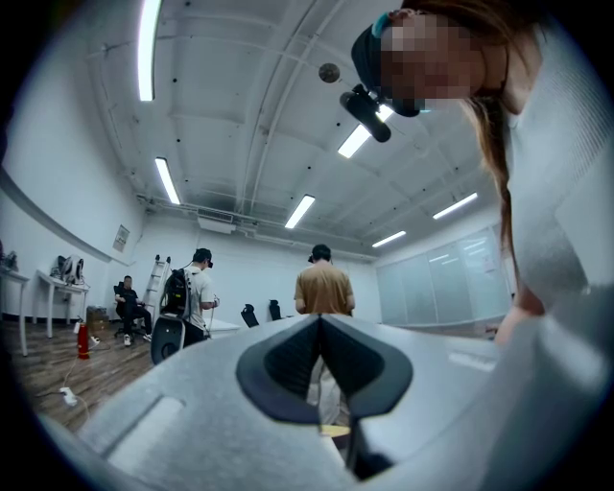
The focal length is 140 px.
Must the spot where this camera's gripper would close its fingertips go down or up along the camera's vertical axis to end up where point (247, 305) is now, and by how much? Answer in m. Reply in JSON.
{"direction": "down", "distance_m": 1.019}

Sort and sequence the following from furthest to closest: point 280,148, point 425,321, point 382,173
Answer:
point 425,321
point 382,173
point 280,148

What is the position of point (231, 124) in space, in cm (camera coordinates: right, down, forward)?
(-110.6, -165.3, 151.4)

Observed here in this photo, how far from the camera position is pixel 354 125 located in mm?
1730

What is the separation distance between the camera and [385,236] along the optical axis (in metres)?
4.747

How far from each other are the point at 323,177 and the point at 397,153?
1.470 meters

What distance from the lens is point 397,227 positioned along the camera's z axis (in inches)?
170.97

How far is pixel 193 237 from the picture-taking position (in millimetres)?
2807

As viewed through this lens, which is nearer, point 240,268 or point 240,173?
point 240,173

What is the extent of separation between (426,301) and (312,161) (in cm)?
445.4

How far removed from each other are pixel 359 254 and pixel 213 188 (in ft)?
13.931

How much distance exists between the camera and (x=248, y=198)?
300.3 centimetres

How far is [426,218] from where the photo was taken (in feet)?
11.815

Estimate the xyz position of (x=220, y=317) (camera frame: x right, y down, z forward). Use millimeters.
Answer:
(-1935, 1588, 2566)

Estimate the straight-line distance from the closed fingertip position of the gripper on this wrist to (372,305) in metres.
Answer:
5.323

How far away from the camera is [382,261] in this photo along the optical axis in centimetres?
480.1

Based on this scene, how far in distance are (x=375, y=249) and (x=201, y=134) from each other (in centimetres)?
579.3

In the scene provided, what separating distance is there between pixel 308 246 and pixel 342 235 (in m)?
1.258

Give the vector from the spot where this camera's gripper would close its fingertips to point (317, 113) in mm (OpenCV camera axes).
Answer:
(67, -1827, 1472)

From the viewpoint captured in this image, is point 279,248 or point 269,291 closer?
point 269,291

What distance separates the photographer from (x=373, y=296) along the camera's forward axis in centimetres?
469.8

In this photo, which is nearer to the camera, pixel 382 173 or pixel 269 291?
pixel 382 173

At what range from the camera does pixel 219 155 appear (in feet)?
6.373

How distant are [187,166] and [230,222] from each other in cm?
140.6

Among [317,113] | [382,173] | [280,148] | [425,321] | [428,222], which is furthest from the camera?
[428,222]

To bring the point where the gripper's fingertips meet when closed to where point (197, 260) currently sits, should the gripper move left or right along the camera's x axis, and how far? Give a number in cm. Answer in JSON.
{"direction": "left", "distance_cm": 115.1}

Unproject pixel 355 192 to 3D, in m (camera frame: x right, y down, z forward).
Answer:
(1.005, -1.170, 3.138)
